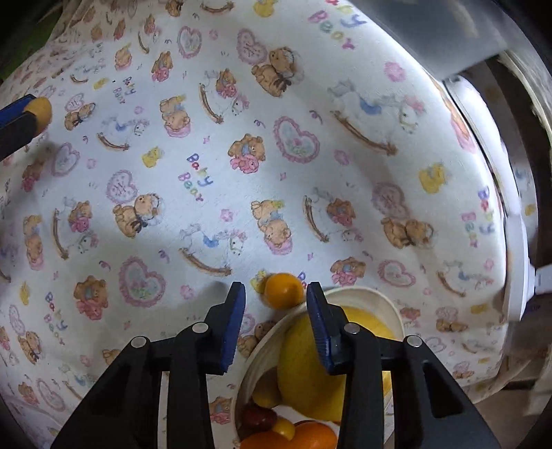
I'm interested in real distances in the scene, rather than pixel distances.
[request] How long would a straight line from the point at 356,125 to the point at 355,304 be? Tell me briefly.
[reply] Close to 148 mm.
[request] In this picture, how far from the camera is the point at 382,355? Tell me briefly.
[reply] 64 mm.
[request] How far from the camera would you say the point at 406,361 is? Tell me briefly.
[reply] Depth: 56 mm.
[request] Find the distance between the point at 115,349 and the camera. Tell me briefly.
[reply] Its depth is about 102 mm.
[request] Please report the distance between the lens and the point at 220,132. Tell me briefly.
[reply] 156 mm or so.
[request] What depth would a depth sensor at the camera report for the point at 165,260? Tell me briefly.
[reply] Looks like 133 mm.
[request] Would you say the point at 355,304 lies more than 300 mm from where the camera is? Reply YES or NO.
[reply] NO
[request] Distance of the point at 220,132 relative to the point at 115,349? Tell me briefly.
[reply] It's about 188 mm.
